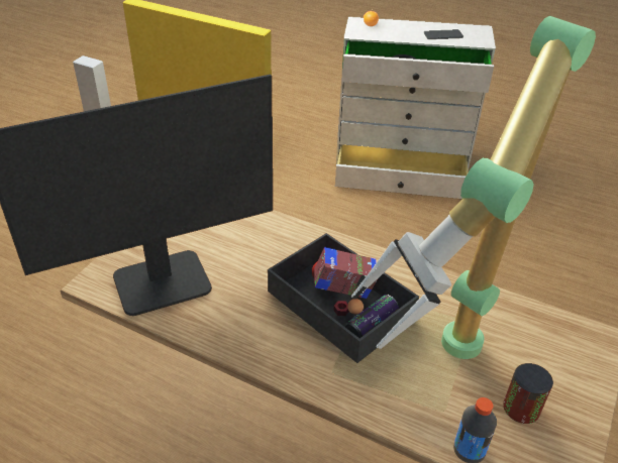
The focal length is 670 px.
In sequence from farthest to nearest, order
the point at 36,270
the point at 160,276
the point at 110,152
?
the point at 160,276 > the point at 36,270 > the point at 110,152

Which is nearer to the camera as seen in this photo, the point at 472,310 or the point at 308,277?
the point at 472,310

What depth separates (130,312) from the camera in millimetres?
1580

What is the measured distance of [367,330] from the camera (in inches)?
59.77

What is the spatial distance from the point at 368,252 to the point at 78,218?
2.432ft

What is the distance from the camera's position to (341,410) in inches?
55.38

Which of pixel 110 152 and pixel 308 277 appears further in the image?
pixel 308 277

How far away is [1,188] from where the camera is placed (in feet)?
4.338

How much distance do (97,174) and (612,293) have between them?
2.022 m

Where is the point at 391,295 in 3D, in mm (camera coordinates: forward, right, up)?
(1625, 196, -152)

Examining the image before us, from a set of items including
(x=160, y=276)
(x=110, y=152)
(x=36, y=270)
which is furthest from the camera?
(x=160, y=276)

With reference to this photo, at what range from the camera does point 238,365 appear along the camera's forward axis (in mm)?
1484

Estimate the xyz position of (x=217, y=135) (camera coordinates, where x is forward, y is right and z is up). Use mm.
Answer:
(1467, -200, 210)

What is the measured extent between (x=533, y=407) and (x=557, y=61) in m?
0.676

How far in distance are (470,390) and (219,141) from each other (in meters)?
0.762

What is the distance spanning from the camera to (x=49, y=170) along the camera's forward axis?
1345 millimetres

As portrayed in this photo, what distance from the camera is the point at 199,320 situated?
1581 mm

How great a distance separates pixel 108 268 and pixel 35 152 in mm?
469

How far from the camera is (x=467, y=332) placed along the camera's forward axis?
1485mm

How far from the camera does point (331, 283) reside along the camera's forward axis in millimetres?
1544

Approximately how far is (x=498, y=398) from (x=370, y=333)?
298mm

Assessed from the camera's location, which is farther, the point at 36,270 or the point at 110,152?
the point at 36,270

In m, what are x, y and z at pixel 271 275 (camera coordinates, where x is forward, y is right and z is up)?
(1.610, -0.091, -0.106)
